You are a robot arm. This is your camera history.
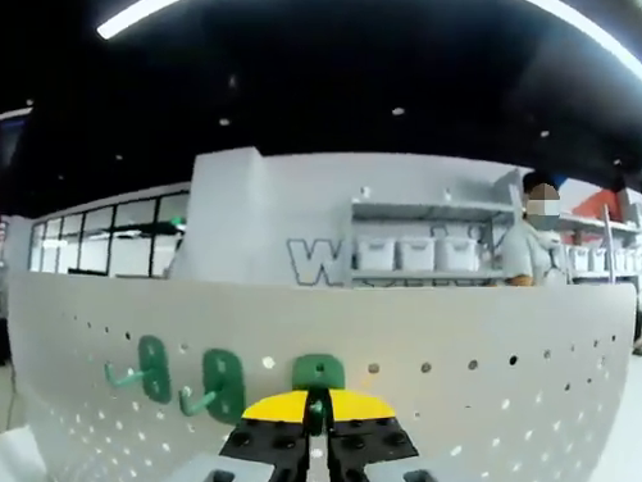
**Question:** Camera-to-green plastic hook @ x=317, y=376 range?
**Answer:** 11.8 centimeters

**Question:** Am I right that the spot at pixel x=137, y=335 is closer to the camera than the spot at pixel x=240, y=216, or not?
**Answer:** yep

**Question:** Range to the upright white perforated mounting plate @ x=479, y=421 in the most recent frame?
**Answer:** 10.3 centimeters

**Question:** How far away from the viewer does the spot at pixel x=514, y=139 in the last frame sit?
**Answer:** 220.0 centimeters

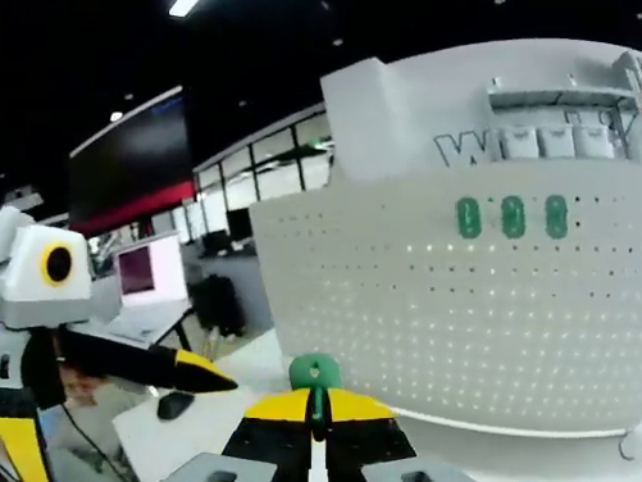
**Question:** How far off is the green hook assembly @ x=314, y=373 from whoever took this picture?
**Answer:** 12.0 centimeters

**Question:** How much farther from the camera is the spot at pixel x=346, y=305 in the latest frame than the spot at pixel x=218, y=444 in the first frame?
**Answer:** 28.2 centimeters

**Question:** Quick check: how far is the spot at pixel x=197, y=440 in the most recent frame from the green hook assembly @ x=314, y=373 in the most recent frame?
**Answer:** 42.7 centimeters

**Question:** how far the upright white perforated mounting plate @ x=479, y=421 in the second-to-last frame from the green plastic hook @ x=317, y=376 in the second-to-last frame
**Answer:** 9.4 centimeters

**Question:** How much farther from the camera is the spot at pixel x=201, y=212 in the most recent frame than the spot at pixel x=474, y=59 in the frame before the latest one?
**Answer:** 414.1 centimeters

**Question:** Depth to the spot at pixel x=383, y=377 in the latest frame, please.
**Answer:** 38.4 centimeters

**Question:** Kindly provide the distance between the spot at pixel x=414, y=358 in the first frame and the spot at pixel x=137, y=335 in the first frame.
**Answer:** 16.3 centimeters

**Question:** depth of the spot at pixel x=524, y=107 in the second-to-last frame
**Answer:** 174.5 centimeters

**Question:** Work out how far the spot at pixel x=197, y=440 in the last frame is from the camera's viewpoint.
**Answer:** 35.0 centimeters

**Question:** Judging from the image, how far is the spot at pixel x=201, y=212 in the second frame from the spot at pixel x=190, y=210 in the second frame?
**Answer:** 28.2 centimeters

